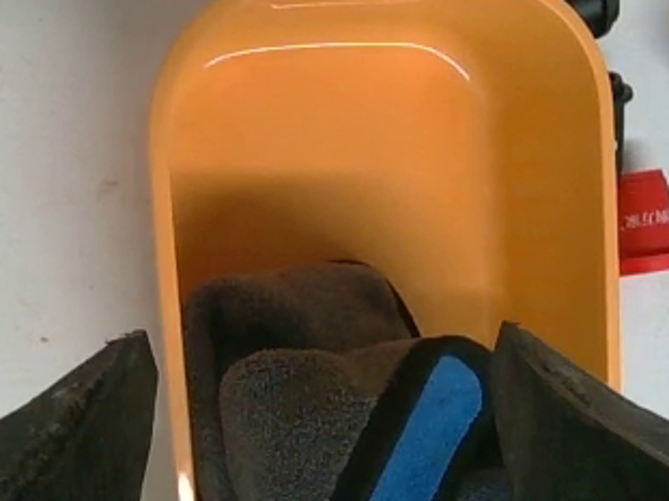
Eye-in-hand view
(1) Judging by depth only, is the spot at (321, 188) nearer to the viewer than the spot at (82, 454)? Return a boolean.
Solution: false
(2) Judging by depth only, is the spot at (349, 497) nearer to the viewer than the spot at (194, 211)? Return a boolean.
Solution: true
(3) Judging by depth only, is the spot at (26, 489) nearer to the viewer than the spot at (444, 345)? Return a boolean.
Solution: true
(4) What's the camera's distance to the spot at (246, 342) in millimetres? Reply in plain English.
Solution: It's about 284 millimeters away.
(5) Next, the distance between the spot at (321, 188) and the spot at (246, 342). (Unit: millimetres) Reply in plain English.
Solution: Roughly 78 millimeters.
